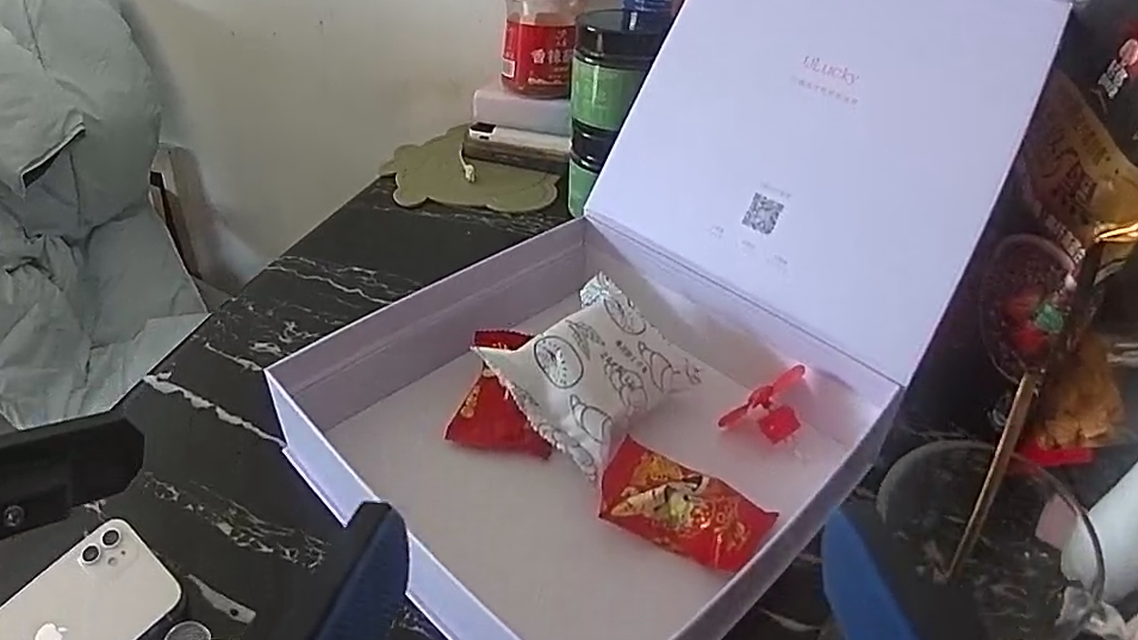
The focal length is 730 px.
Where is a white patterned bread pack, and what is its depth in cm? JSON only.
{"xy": [584, 378], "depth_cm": 34.6}
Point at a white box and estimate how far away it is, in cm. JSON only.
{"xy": [849, 72], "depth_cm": 37.0}
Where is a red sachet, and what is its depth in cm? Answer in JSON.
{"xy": [664, 502], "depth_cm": 32.0}
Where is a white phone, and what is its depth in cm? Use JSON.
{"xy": [100, 594], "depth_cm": 26.2}
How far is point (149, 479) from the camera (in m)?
0.330
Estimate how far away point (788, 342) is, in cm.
38.5
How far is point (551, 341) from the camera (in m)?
0.351
